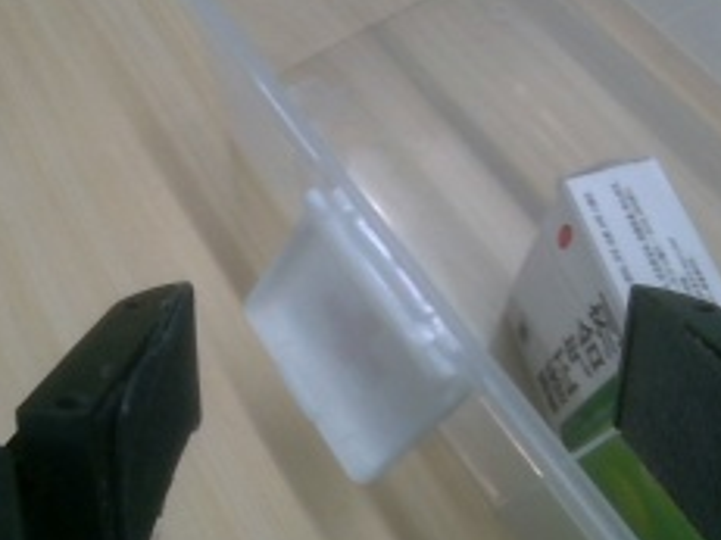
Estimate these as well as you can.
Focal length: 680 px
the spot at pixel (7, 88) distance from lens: 32 centimeters.
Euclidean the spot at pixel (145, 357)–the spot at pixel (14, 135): 28 centimeters.
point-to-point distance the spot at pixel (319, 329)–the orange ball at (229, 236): Not in frame.
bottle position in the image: Not in this picture.
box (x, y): (603, 294)
